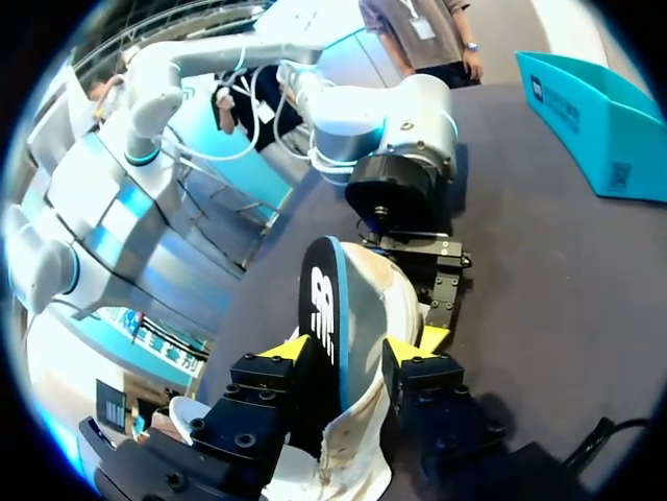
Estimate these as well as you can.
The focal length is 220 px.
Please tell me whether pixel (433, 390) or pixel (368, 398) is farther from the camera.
pixel (368, 398)
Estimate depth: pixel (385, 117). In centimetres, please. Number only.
25.5
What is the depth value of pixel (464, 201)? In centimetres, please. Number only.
25.9
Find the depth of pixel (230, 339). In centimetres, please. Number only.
34.6
